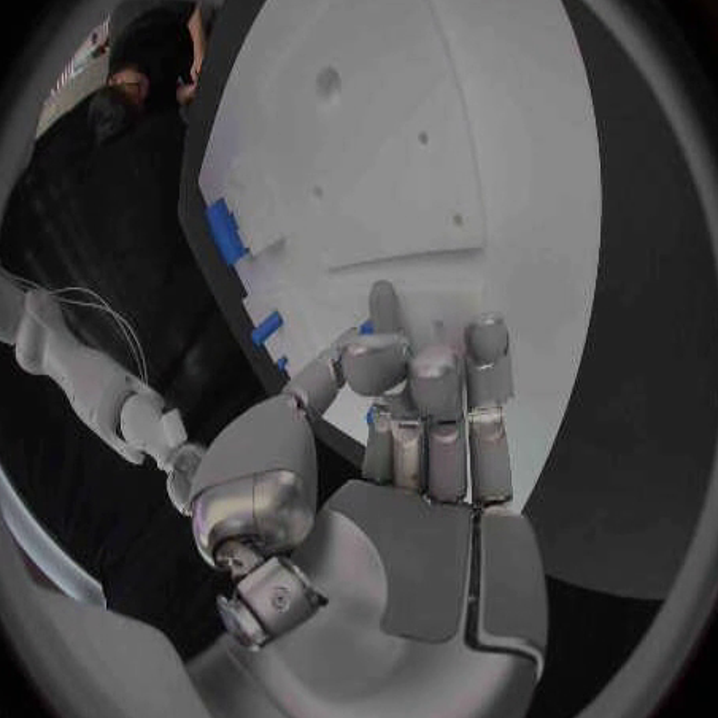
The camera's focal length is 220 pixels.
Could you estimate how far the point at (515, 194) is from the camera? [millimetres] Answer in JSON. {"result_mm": 64}
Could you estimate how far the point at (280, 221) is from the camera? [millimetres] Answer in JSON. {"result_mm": 157}
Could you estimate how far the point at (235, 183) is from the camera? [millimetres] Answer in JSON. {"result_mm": 154}
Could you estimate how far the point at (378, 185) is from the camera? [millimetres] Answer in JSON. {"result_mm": 93}
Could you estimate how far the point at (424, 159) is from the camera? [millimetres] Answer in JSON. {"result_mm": 73}
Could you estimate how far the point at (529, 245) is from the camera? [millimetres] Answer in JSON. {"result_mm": 70}
